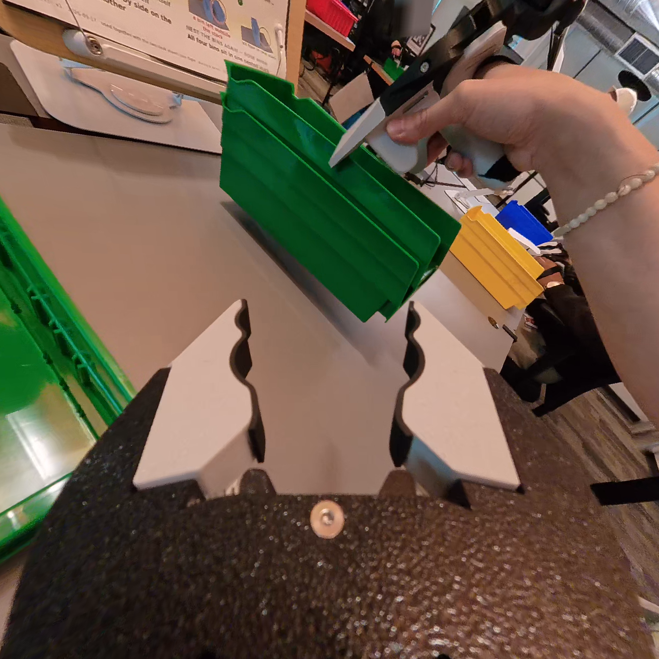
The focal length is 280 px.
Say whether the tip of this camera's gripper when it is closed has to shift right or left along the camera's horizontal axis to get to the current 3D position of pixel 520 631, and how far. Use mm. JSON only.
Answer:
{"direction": "right", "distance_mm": 27}

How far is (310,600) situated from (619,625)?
4.7 centimetres

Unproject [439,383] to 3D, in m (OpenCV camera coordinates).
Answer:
(0.034, 0.016, 0.084)

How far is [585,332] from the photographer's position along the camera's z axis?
0.882 metres

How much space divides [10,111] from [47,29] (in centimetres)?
11.3

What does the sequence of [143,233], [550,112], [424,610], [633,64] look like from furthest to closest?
[633,64]
[143,233]
[550,112]
[424,610]

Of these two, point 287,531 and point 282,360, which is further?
point 282,360

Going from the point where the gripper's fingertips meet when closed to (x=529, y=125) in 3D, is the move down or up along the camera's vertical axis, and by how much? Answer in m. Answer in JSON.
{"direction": "up", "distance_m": 0.134}

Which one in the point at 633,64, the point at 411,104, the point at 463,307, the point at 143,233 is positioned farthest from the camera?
the point at 633,64

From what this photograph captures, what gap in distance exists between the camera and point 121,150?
0.340 metres

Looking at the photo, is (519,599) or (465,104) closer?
(519,599)

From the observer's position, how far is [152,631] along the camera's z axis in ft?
0.126

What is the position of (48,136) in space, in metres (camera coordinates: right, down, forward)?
(-0.302, -0.208, 0.297)

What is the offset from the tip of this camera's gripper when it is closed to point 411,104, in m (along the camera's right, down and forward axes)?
(0.067, -0.170, 0.074)

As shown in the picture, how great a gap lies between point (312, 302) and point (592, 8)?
7256 mm

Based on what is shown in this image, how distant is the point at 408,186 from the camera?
1.028 feet

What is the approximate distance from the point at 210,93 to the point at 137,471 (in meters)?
0.418

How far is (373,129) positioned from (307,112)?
0.523ft

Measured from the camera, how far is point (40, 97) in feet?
1.030

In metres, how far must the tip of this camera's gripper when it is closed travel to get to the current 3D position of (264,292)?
0.202

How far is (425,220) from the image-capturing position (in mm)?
323

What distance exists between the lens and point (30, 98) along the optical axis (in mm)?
312

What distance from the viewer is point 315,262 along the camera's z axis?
12.91 inches

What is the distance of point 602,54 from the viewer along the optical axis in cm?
435.8

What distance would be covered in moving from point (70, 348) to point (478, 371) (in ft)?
0.628

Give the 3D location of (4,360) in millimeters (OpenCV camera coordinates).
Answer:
(-216, 21, 184)

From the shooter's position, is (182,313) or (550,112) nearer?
(550,112)
